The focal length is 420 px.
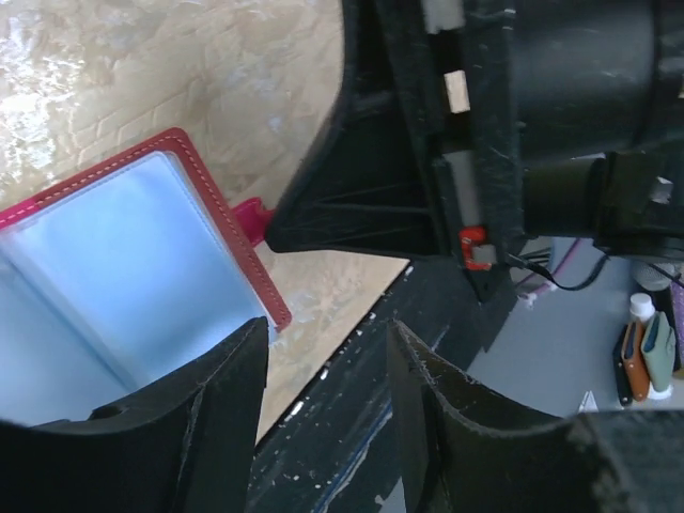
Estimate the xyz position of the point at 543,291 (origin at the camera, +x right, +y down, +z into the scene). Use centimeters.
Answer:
(19.2, 3.1, 40.9)

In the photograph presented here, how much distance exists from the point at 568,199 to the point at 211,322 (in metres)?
0.267

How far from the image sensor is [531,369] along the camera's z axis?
0.412m

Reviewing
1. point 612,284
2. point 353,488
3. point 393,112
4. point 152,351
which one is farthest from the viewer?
point 612,284

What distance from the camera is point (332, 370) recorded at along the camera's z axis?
240 mm

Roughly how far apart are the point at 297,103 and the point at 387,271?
11.5cm

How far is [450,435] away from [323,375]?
18.3 cm

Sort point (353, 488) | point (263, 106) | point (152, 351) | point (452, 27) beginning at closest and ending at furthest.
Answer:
1. point (452, 27)
2. point (152, 351)
3. point (263, 106)
4. point (353, 488)

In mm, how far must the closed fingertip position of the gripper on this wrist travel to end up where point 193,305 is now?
59

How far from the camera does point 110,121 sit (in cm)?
15.4

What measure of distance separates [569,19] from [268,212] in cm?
13.9

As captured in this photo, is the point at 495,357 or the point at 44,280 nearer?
the point at 44,280

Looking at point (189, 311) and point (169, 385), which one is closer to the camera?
point (169, 385)

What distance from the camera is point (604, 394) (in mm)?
588

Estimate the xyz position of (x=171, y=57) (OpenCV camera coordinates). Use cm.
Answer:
(-7.1, -8.2, 16.6)

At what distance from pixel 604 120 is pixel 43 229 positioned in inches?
6.68

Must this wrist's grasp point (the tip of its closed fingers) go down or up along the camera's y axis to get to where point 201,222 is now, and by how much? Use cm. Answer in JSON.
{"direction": "up", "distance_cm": 3.9}

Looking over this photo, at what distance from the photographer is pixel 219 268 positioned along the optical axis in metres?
0.174

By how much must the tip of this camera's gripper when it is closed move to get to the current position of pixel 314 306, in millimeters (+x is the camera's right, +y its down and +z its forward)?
(-11, 1, 81)

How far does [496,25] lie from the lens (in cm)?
8.4

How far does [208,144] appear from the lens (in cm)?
18.0

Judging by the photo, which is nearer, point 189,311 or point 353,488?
point 189,311

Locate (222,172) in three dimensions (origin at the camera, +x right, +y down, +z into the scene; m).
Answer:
(-0.056, -0.039, 0.186)

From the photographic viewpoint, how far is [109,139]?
154 millimetres

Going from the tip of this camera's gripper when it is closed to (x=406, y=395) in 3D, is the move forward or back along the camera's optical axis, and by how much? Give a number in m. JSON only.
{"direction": "back", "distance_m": 0.048}

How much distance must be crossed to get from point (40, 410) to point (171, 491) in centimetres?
10.9

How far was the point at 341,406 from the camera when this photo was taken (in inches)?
9.69
